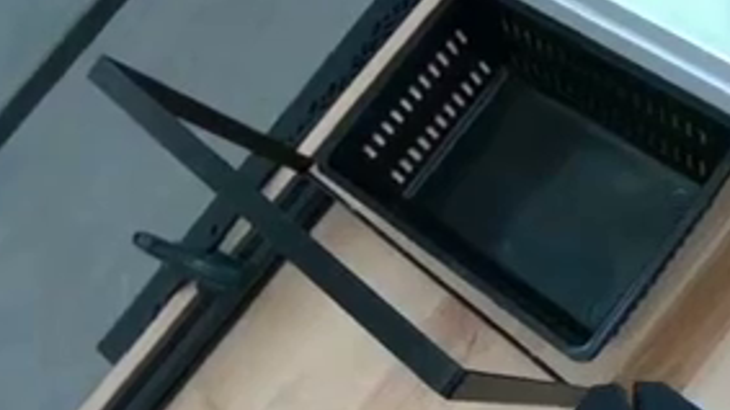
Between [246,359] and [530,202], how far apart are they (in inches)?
7.37

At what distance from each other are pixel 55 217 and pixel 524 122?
1.532m

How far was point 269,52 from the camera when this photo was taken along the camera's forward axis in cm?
172.7

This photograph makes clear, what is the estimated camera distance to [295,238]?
318 mm

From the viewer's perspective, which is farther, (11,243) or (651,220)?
(11,243)

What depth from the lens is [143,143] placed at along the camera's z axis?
1.789 meters

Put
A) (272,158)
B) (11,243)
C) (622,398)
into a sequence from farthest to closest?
(11,243), (272,158), (622,398)

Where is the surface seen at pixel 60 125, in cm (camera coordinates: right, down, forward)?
(-60.7, -15.8, 190.9)

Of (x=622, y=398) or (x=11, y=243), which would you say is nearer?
(x=622, y=398)

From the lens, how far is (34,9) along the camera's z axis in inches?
81.84

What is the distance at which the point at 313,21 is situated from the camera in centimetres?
171.1

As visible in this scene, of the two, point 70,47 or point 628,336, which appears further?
point 70,47

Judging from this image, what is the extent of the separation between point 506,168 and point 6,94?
178.5 centimetres

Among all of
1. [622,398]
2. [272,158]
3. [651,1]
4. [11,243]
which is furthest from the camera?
[11,243]

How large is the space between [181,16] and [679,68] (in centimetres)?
165.1

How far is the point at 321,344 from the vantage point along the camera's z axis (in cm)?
47.8

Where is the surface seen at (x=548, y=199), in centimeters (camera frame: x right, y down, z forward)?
(9.6, -0.3, 43.0)

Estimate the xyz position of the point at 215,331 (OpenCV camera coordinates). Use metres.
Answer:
(-0.083, 0.073, 0.504)

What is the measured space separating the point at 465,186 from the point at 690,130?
0.133 metres

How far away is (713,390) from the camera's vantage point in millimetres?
378

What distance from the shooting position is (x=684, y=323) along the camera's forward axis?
1.298ft

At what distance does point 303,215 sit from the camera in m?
0.497

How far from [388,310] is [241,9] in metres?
1.599
